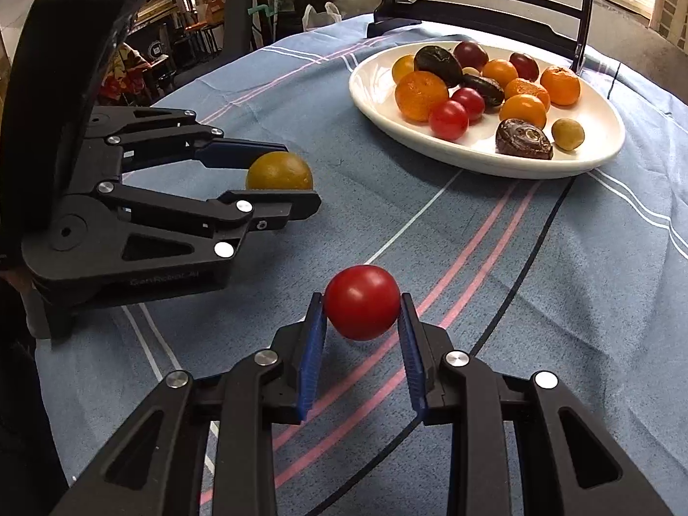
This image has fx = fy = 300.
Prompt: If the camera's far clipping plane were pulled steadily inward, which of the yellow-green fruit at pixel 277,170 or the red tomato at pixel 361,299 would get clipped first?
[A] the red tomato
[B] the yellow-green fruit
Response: B

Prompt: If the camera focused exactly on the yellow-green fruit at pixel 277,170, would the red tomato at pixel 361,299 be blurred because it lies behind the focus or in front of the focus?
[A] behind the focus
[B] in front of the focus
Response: B

